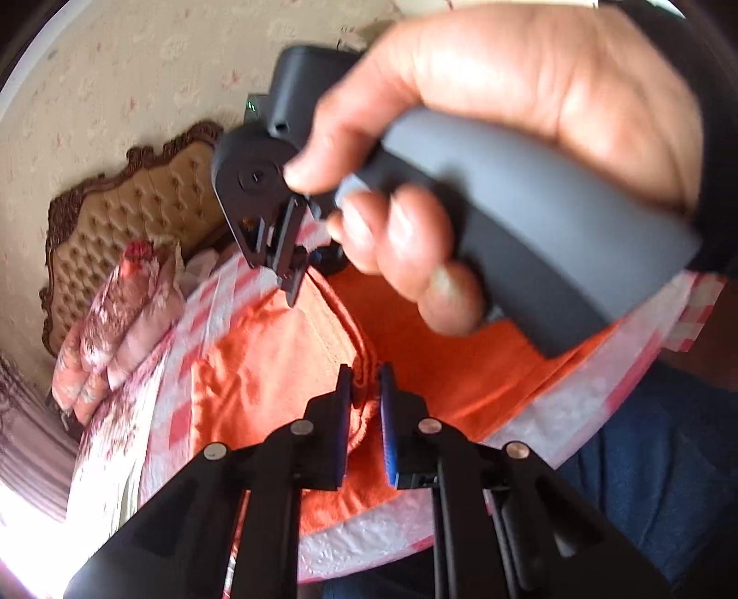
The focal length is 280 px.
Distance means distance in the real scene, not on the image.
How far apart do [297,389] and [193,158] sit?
4.913ft

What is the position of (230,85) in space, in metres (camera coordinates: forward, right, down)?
(1.048, -0.736, -1.170)

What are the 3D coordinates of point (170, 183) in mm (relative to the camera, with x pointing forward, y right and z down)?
(1130, -1038, -631)

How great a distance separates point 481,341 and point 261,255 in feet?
0.472

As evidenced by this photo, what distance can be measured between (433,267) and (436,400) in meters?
0.093

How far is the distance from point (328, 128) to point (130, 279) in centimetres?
114.3

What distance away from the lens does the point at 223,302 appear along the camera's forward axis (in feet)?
1.404

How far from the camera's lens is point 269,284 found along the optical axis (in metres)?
0.370

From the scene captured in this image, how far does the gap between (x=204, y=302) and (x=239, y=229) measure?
0.425m

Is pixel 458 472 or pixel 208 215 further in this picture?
pixel 208 215

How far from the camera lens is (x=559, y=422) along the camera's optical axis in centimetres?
10.4

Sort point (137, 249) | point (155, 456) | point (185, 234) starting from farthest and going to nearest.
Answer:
1. point (185, 234)
2. point (137, 249)
3. point (155, 456)

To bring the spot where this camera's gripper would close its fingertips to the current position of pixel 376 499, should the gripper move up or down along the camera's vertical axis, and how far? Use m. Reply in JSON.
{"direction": "down", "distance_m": 0.065}

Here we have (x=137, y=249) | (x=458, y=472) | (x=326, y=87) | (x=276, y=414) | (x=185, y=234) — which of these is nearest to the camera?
(x=458, y=472)

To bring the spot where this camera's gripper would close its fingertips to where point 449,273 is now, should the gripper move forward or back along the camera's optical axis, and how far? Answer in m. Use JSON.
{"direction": "back", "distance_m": 0.066}

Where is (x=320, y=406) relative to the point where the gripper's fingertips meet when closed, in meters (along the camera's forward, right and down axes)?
(-0.036, -0.017, 0.001)

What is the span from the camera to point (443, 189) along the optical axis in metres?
0.063

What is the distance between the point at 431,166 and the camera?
0.064 metres

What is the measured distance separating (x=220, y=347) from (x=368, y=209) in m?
0.264

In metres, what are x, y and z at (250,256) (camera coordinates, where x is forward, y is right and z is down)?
(0.171, -0.075, -0.030)

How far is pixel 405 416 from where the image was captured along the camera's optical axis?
8.8 cm

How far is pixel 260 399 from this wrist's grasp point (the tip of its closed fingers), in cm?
11.9

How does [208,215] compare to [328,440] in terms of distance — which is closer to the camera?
[328,440]

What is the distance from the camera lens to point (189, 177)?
1.160 meters

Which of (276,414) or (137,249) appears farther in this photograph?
(137,249)

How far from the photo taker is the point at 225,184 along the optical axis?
0.112 meters

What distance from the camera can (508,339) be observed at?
14.1 cm
